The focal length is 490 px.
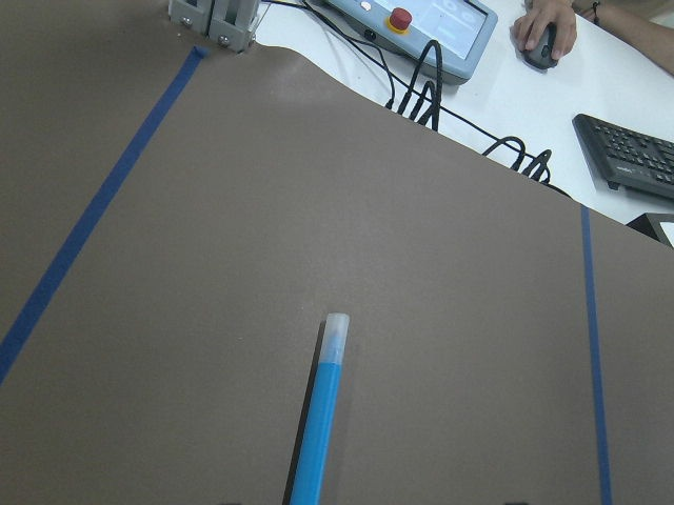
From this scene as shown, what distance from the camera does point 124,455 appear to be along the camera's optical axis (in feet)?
0.83

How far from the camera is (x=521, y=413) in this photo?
1.175 feet

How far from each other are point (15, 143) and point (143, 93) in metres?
0.10

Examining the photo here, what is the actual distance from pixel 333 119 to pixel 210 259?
18.2 centimetres

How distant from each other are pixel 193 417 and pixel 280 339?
7.1 centimetres

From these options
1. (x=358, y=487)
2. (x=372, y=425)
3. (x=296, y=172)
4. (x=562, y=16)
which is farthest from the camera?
(x=562, y=16)

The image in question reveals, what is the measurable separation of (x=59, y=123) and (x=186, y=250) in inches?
4.90

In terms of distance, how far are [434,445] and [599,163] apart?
59.0cm

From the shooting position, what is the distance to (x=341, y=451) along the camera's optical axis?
11.65 inches

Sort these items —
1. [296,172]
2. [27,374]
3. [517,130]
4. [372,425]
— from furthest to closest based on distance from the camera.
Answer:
[517,130]
[296,172]
[372,425]
[27,374]

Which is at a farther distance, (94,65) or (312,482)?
(94,65)

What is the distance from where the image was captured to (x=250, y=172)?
14.55 inches

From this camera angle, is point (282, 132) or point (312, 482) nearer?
point (312, 482)

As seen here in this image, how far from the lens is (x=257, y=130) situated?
0.39 m

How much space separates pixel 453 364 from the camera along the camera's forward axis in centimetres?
35.6

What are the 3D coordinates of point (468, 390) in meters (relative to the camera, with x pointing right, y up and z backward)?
(0.094, -0.098, -0.350)

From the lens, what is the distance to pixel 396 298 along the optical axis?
36.5cm

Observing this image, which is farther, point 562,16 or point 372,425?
point 562,16

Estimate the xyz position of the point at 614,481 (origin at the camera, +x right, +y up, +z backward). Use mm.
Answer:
(206, -169, -361)

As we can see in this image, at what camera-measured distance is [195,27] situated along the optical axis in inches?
16.04

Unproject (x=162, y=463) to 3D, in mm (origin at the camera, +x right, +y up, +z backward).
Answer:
(-92, -110, -257)

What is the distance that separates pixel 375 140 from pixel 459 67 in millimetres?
320

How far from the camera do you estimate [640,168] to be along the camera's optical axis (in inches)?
29.39
